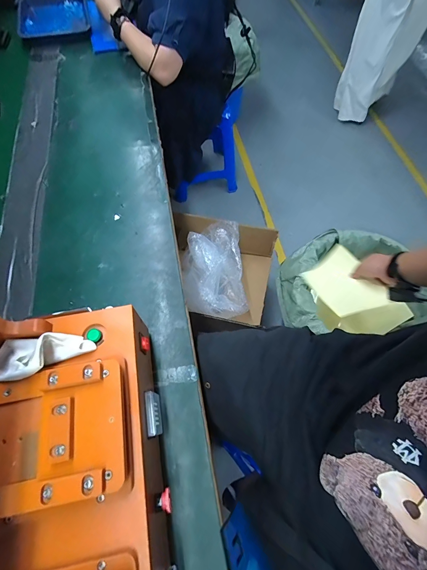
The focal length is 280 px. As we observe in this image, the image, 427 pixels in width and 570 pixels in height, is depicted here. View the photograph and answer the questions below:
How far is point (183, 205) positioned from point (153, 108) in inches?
32.91

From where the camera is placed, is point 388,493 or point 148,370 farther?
point 148,370

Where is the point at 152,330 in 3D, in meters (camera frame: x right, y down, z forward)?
(-0.103, 0.077, 0.473)

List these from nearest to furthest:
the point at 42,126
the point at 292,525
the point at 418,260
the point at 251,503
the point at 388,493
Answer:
1. the point at 388,493
2. the point at 292,525
3. the point at 251,503
4. the point at 418,260
5. the point at 42,126

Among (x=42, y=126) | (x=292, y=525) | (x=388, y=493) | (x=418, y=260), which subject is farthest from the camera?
(x=42, y=126)

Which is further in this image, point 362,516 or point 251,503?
point 251,503

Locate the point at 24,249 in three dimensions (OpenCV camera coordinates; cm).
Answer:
(-37.0, -6.9, 54.5)

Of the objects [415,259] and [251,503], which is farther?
[415,259]

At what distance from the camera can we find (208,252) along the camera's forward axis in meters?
0.933

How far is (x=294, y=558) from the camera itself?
386mm

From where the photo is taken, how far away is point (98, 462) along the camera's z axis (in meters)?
0.261

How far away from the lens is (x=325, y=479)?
1.063 feet

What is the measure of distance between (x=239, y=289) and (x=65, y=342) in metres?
0.659

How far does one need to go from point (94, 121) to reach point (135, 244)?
0.430 meters

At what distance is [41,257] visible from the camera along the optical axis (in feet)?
1.743

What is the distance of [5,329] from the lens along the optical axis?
12.30 inches

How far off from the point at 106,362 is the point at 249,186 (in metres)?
1.469

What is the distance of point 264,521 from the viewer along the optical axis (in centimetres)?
44.0

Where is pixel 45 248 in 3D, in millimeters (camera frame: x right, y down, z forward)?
(-326, -71, 541)

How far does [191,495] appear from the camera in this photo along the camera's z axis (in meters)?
0.376

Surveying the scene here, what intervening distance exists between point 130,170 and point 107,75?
0.429 m

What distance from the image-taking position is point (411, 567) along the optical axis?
0.255 m

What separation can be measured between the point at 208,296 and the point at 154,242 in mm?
383
